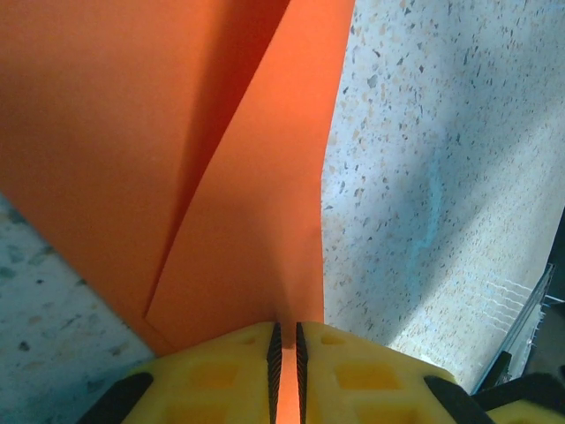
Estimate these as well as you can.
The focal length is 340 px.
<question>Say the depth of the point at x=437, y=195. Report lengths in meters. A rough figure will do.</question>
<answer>approx. 0.15 m</answer>
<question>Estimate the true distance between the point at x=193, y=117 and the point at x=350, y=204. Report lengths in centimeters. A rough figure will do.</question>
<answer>approx. 6 cm</answer>
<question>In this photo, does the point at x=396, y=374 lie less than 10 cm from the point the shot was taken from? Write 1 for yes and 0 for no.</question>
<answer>1</answer>
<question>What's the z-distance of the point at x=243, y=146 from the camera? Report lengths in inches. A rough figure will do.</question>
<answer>approx. 3 in</answer>
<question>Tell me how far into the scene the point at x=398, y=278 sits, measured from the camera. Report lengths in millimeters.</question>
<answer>approx. 144 mm</answer>
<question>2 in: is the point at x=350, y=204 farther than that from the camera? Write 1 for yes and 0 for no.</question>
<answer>1</answer>
